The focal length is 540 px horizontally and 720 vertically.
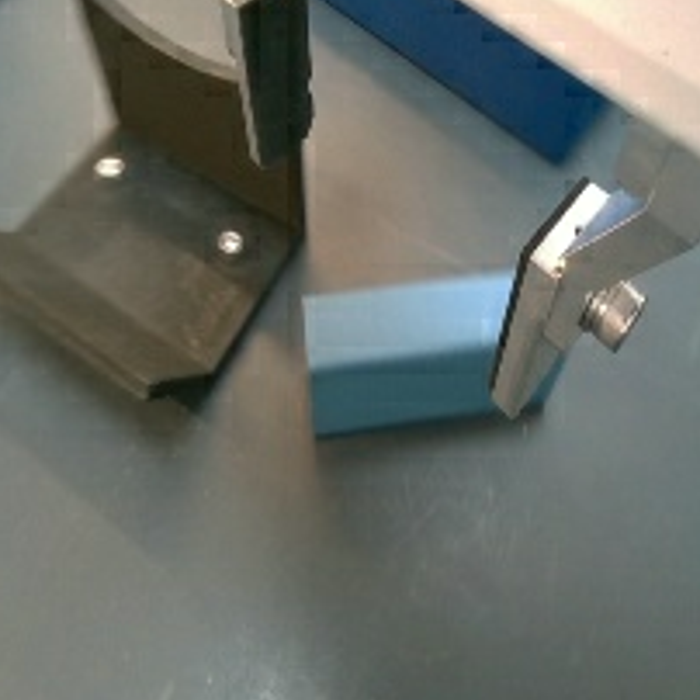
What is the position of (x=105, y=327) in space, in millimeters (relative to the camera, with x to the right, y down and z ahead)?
(-97, -7, 215)

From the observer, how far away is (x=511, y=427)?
0.742 feet

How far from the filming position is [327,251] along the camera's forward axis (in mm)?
266

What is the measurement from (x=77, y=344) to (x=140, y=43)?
0.368ft

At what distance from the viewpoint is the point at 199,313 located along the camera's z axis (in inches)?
9.50

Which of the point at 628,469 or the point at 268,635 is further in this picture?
the point at 628,469

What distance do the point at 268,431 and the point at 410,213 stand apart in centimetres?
11.4

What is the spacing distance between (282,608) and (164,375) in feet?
0.254

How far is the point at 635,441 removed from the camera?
0.733 feet

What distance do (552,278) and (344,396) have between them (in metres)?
0.109

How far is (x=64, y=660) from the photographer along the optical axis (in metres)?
0.187

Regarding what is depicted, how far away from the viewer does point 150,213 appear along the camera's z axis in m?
0.266

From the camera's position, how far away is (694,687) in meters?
0.184

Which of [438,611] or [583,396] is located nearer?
[438,611]

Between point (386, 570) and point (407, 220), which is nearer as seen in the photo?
point (386, 570)

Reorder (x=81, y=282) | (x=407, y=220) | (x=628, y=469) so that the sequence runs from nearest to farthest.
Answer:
(x=628, y=469) < (x=81, y=282) < (x=407, y=220)

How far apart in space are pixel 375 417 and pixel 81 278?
14.5 cm

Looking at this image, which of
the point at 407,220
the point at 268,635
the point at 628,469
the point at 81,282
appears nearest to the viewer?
the point at 268,635

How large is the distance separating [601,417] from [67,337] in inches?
8.47

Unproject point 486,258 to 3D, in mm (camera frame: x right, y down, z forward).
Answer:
(68, -34, 265)

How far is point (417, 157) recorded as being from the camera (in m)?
0.295

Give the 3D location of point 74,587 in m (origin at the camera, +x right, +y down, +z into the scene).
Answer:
(-0.100, 0.065, 0.198)

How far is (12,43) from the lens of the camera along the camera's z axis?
0.335m
